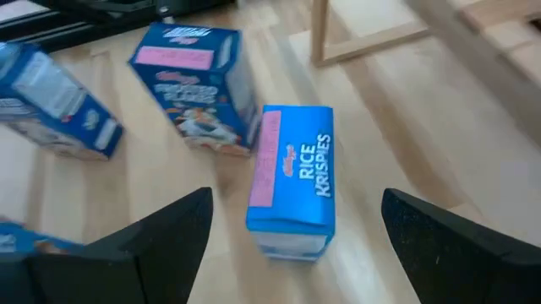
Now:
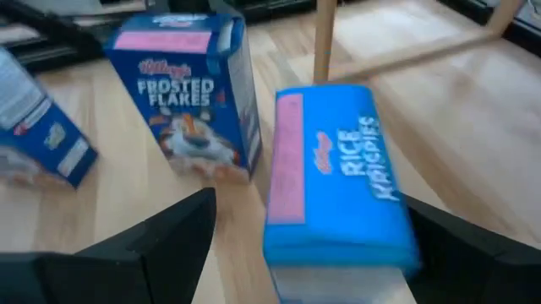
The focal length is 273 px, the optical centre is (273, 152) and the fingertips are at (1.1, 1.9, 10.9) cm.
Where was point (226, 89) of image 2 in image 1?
[226, 95]
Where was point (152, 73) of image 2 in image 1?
[167, 79]
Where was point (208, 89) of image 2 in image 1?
[213, 92]
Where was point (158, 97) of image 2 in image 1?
[173, 95]
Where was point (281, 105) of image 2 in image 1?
[265, 119]
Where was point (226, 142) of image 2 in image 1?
[229, 128]
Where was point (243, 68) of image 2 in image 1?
[240, 76]
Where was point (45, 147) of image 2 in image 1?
[83, 128]
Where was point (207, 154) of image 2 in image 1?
[214, 136]
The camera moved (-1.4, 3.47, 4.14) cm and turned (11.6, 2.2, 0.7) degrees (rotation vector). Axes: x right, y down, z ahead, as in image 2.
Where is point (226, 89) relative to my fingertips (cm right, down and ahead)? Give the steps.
Match in image 1: (226, 95)
Lens distortion: small
Corrected for the turn = (226, 95) rotated by (-11.6, -2.2, -0.7) degrees = (216, 152)
Shift in y = 152 - 89 = 63 px
Pixels from centre = 152 - 152 = 0 px
Depth = (focal length * move down - pixels from centre * move ahead) / shift = (273 * 3.47 - 0 * 4.14) / 63 = (947.31 - 0) / 63 = 947.31 / 63 = 15.0 cm
Right of the camera = (x - centre x) * depth / focal length = (226 - 273) * 15.0 / 273 = -2.6 cm
Down from the camera = (y - centre y) * depth / focal length = (89 - 152) * 15.0 / 273 = -3.5 cm
Offset = (right, down, depth) - fingertips = (-2.6, -3.5, 15.0) - (1.1, 1.9, 10.9) = (-3.7, -5.4, 4.1) cm
Between the fingers? no
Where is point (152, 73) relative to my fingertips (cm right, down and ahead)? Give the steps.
Match in image 1: (167, 79)
Lens distortion: small
Corrected for the turn = (167, 79) rotated by (-11.6, -2.2, -0.7) degrees = (158, 137)
Shift in y = 137 - 73 = 64 px
Pixels from centre = 137 - 152 = -15 px
Depth = (focal length * move down - pixels from centre * move ahead) / shift = (273 * 3.47 - (-15) * 4.14) / 64 = (947.31 - (-62.1)) / 64 = 1009.41 / 64 = 15.8 cm
Right of the camera = (x - centre x) * depth / focal length = (152 - 273) * 15.8 / 273 = -7.0 cm
Down from the camera = (y - centre y) * depth / focal length = (73 - 152) * 15.8 / 273 = -4.6 cm
Offset = (right, down, depth) - fingertips = (-7.0, -4.6, 15.8) - (1.1, 1.9, 10.9) = (-8.1, -6.5, 4.9) cm
Between the fingers? no
